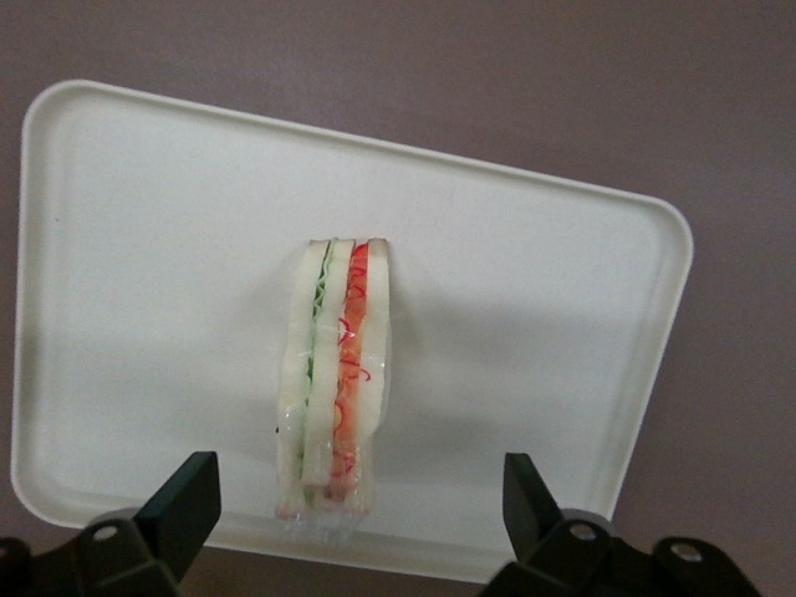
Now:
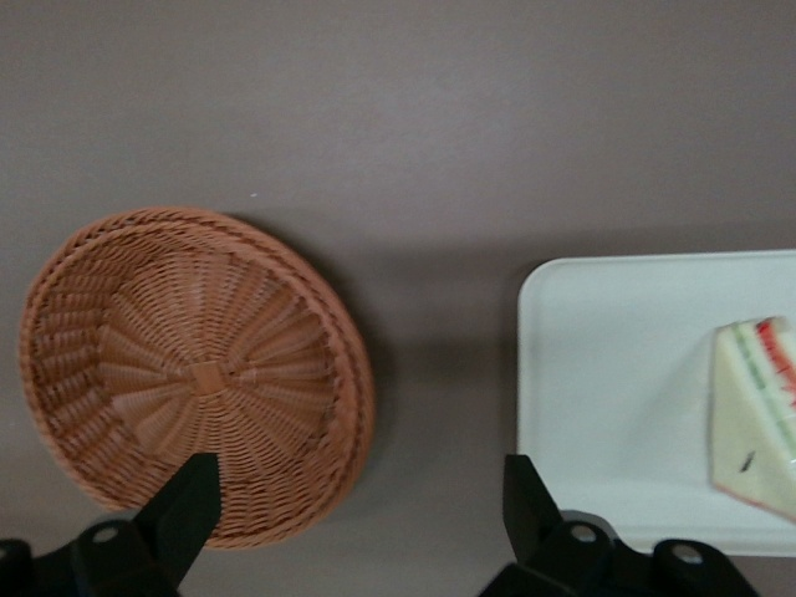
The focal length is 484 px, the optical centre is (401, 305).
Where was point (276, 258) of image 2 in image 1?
out of view
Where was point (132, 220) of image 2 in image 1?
out of view
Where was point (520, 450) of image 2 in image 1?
[25, 375]
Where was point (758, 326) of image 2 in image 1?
[357, 247]
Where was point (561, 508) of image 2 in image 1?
[85, 471]
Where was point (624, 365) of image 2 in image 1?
[182, 273]
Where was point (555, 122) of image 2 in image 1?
out of view
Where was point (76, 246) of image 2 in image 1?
out of view
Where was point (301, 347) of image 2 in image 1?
out of view
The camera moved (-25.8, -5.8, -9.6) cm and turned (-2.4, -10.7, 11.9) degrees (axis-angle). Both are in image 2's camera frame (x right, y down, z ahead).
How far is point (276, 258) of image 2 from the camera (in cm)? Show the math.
Match in image 1: out of view, so can't triangulate
Depth by eye ≈ 33.9 cm
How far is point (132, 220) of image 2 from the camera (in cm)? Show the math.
Match in image 1: out of view, so can't triangulate
Depth by eye ≈ 34.3 cm
